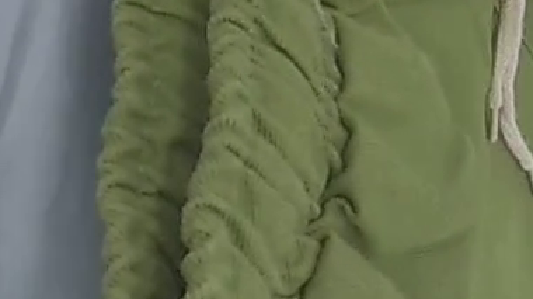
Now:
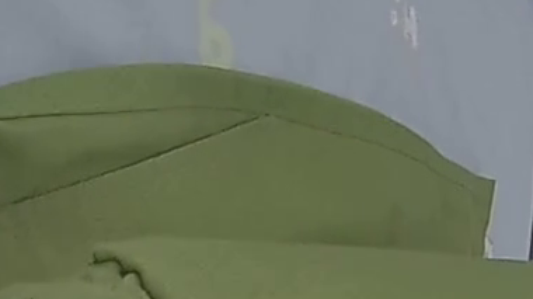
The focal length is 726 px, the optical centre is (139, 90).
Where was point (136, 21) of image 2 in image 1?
out of view
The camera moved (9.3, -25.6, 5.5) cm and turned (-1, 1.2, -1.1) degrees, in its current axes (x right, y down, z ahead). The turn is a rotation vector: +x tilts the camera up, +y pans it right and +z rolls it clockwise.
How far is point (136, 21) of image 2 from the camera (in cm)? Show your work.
Match in image 1: out of view, so can't triangulate
Depth by eye ~ 24.3 cm
